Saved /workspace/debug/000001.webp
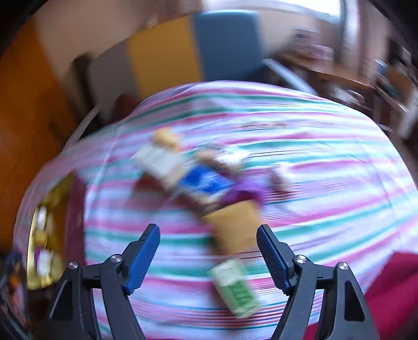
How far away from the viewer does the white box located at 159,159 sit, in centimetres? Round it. The camera is 26 cm from the white box located at 159,159.
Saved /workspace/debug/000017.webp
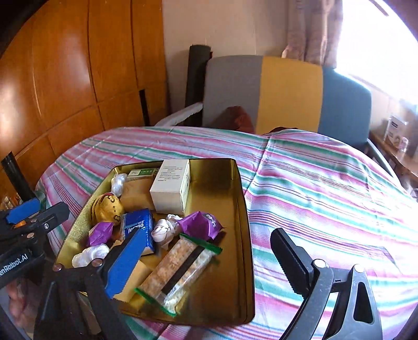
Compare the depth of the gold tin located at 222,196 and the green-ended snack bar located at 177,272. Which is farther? That would be the gold tin.
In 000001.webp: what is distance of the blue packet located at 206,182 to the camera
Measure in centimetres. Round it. It's 25 cm away.
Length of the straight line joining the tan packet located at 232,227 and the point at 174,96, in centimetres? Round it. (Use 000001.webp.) They're about 39 cm apart.
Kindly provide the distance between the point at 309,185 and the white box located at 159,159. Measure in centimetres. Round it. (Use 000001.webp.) Best guess: 26 cm.
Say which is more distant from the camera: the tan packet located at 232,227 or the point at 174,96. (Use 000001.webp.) That's the point at 174,96.
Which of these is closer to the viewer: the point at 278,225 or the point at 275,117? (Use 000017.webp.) Going with the point at 278,225.
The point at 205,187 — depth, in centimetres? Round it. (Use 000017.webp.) Somewhere near 32 cm.
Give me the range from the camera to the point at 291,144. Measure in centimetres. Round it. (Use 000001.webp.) I'd estimate 29 cm.
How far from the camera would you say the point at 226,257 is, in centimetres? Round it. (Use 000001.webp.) The depth is 20 cm.
